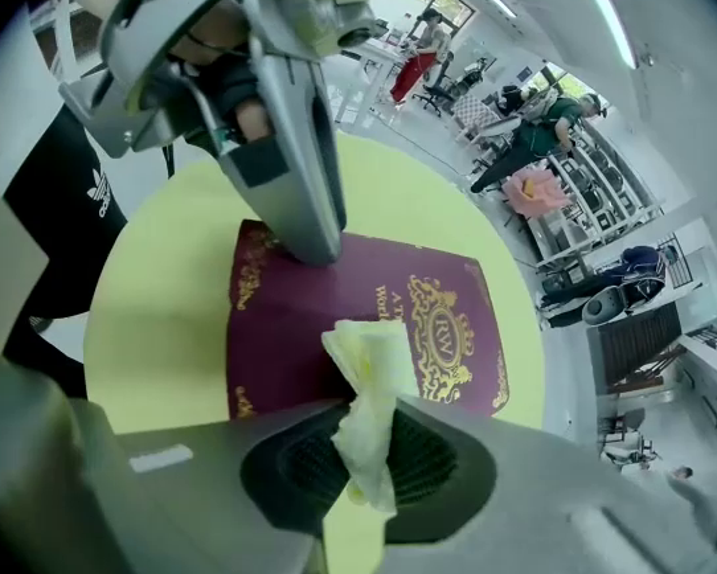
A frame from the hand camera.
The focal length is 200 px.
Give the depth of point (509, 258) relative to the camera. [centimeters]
About 32.0 centimeters
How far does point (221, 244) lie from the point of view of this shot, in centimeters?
About 14.3 centimeters
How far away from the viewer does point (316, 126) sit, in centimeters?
About 10.3 centimeters
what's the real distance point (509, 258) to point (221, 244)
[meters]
About 0.436 meters
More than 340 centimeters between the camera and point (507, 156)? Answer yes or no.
No
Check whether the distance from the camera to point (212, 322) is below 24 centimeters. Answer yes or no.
Yes
